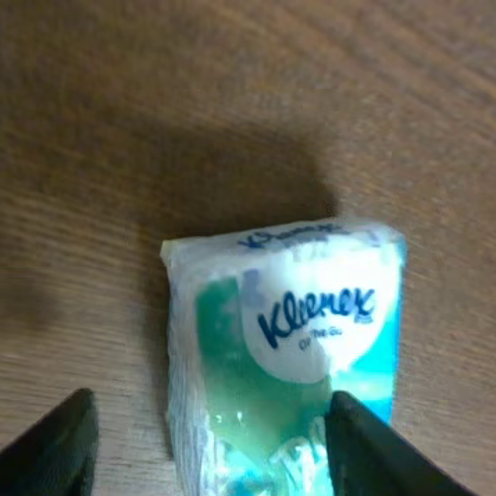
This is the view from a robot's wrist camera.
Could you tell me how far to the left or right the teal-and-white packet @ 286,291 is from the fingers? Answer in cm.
Right by 1.5 cm

